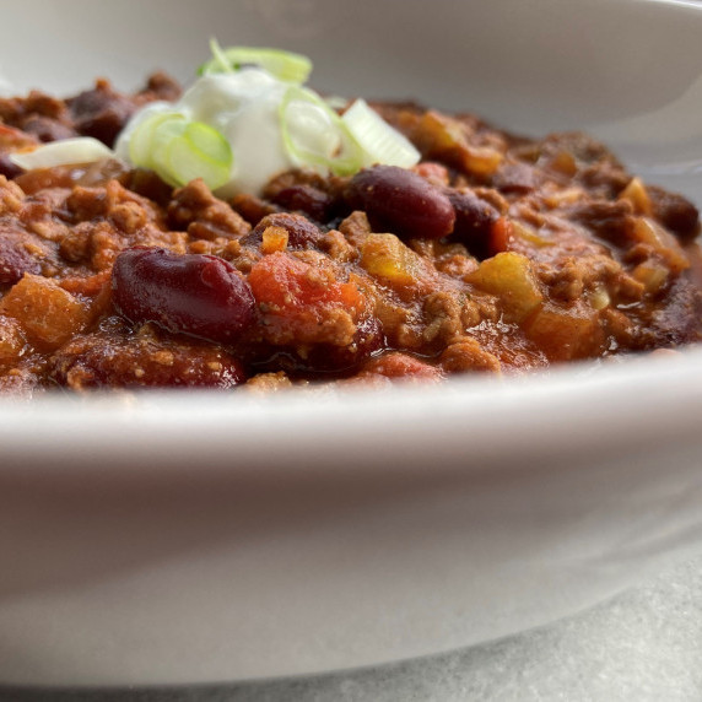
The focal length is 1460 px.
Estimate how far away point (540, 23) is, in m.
0.246
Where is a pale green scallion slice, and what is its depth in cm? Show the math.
Location: (260, 59)
Opposite edges: (203, 64), (311, 68)
Size in the image = sqrt((311 - 203)^2 + (68 - 64)^2) = 108 px
True size: about 1.8 cm
Distance = focal length * true size / size in the image = 1460 * 1.8 / 108 = 24.3 cm
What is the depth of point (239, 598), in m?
0.125
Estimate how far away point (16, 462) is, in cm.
11.4
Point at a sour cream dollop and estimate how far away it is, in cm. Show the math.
Location: (246, 125)
Opposite edges: (138, 113), (339, 140)
Size in the image = sqrt((339 - 138)^2 + (140 - 113)^2) = 203 px
True size: about 2.8 cm
Distance = focal length * true size / size in the image = 1460 * 2.8 / 203 = 20.1 cm
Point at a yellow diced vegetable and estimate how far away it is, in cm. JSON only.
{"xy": [509, 284], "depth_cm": 17.0}
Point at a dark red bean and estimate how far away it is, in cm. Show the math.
Location: (183, 293)
Opposite edges: (112, 274), (253, 312)
Size in the image = sqrt((253 - 112)^2 + (312 - 274)^2) = 146 px
True size: about 1.5 cm
Distance = focal length * true size / size in the image = 1460 * 1.5 / 146 = 15.0 cm
